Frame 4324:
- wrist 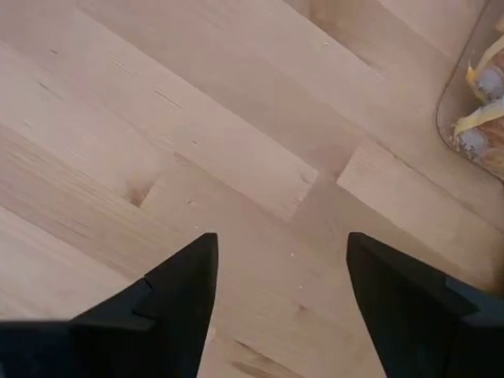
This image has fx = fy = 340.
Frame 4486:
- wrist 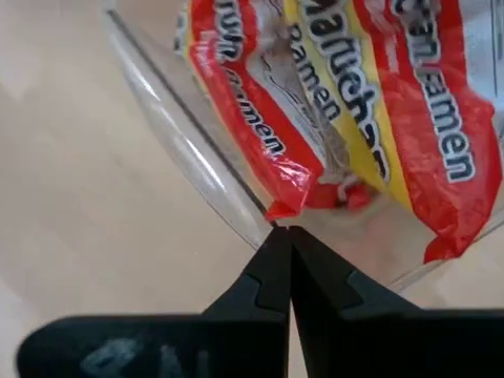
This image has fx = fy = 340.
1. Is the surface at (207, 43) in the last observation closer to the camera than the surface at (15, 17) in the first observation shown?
yes
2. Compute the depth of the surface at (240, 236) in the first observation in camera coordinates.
256 mm
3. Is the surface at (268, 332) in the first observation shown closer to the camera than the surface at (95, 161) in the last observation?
no
